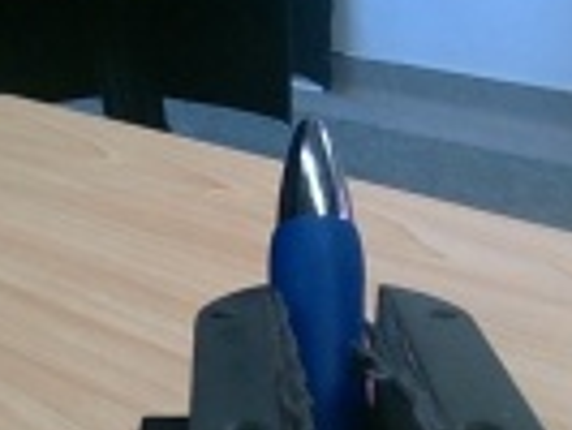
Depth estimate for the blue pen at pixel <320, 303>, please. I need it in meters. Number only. 0.10
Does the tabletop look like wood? Yes, it has a light wood-grain look.
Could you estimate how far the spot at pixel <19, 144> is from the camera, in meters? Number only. 0.60
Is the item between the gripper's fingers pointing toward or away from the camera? Tip pointing away.
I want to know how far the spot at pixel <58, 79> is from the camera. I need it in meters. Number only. 1.58
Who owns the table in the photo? Can't tell from the photo.
